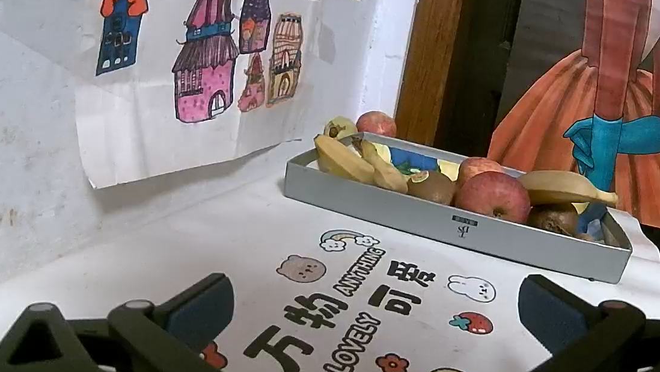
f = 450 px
Which of the red apple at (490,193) or the dark poster has the larger y coordinate if y increases downward in the image? Return JSON.
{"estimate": "the red apple"}
Would a left-to-right scan of this photo reach the dark poster before the red apple? Return JSON.
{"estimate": "no"}
If the items were listed from top to bottom as they appear in the image, would the red apple come before the dark poster? Return JSON.
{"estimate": "no"}
If a photographer sorted just the red apple and the dark poster into near and far layers, would the red apple go in the background or the foreground? Return JSON.
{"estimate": "the foreground"}
Seen from the camera, does reaching the red apple from its left put the hand between the dark poster and the red apple? Return JSON.
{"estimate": "no"}
